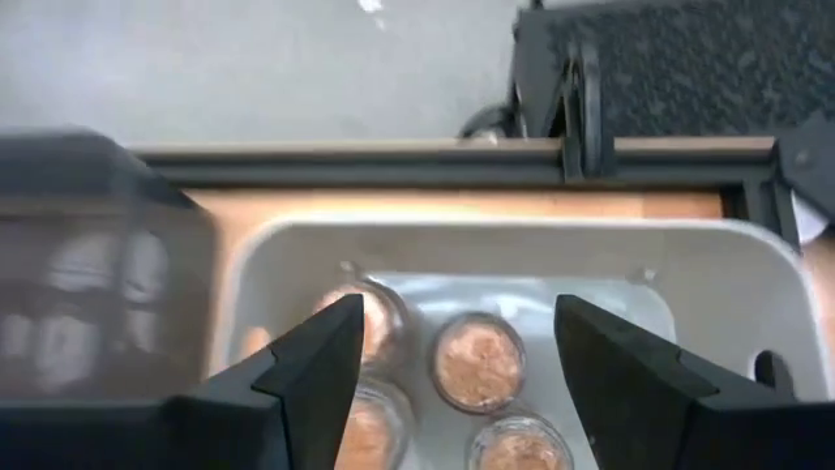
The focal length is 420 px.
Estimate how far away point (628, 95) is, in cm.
52.9
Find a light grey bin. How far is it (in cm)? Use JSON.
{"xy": [728, 281], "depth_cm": 15.8}
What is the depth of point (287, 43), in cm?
132.8
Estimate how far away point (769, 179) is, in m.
0.201
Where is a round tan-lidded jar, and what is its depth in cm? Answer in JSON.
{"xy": [479, 354], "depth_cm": 15.7}
